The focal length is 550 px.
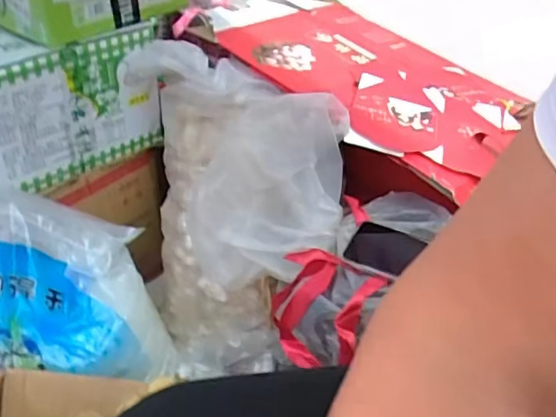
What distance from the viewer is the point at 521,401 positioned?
22.7 cm

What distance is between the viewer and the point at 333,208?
2.366ft

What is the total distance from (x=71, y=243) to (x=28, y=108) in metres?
0.194

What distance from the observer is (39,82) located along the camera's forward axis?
2.377ft

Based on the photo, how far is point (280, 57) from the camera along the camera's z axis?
33.43 inches

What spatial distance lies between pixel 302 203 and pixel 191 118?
22.4 centimetres

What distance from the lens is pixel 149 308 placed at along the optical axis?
2.647ft

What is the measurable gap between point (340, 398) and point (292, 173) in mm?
483

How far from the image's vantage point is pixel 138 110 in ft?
2.852

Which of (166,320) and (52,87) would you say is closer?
(52,87)

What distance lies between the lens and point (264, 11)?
39.20 inches

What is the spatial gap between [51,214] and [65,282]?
98 millimetres

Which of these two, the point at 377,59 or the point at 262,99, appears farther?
the point at 377,59

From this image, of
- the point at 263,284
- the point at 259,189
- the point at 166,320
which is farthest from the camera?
the point at 166,320

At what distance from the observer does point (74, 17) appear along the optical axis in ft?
2.508

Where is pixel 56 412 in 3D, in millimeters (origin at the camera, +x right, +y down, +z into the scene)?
(-270, 249, 661)

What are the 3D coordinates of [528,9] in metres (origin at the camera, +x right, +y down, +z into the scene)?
(0.494, -0.394, 1.118)

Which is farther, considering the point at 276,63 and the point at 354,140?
the point at 276,63

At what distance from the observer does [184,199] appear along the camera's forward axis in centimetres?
81.3

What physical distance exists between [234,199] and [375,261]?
1.242ft

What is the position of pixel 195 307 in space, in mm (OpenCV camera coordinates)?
(-122, 145, 806)

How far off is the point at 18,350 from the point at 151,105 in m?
0.419

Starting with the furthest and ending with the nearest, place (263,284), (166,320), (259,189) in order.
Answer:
(166,320), (263,284), (259,189)
